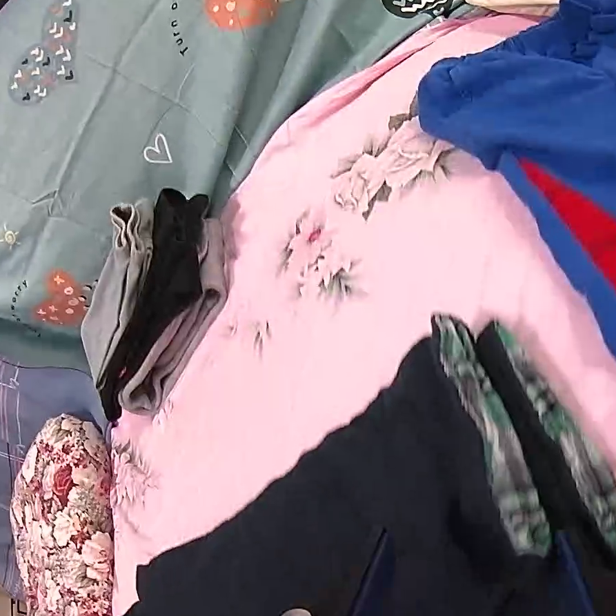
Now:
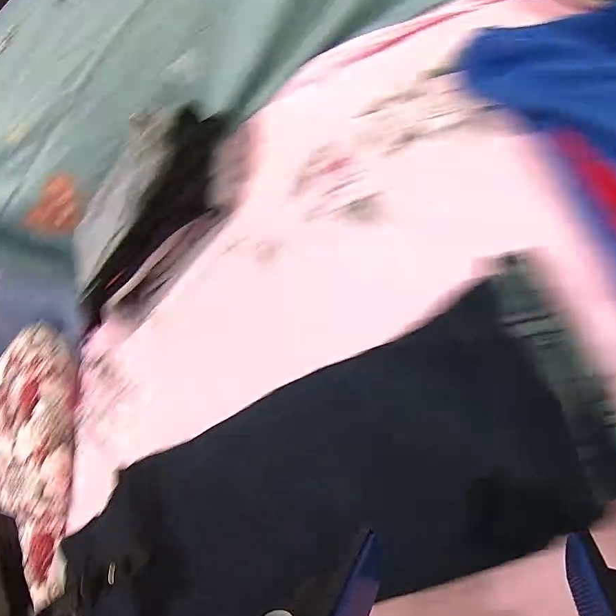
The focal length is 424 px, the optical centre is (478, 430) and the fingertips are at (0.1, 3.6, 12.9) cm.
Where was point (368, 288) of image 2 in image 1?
[351, 369]
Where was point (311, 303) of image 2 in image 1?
[302, 388]
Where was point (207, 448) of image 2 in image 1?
[223, 538]
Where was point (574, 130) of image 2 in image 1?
[534, 162]
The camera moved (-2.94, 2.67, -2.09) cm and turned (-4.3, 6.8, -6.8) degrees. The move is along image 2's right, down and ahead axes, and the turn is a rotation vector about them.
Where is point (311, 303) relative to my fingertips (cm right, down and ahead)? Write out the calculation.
Same point in image 1: (302, 388)
Lens distortion: significant, but it mostly cancels in the depth
Without the rotation = (302, 388) rotated by (4.3, -6.8, 6.8) degrees = (246, 327)
Parallax in x = 246 - 311 = -65 px
Pixels from centre = 246 - 478 = -232 px
Depth = (focal length · move right - pixels from centre · move ahead) / parallax = (424 · (-2.94) - (-232) · (-2.09)) / (-65) = (-1246.56 - 484.88) / (-65) = -1731.44 / (-65) = 26.6 cm
Right of the camera ≈ -11.4 cm
Down from the camera ≈ -8.6 cm
Offset = (right, down, depth) - fingertips = (-11.4, -8.6, 26.6) - (0.1, 3.6, 12.9) = (-11.5, -12.2, 13.7) cm
Would the fingertips close on that exact spot? no
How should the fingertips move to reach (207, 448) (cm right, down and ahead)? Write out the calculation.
Same point in image 1: (223, 538)
Lens distortion: too large to triangulate
Depth by eye ≈ 26.6 cm
Right of the camera ≈ -19.9 cm
Down from the camera ≈ 1.3 cm
Offset = (right, down, depth) - fingertips = (-19.9, 1.3, 26.6) - (0.1, 3.6, 12.9) = (-20.0, -2.3, 13.7) cm
Would the fingertips close on that exact spot? no
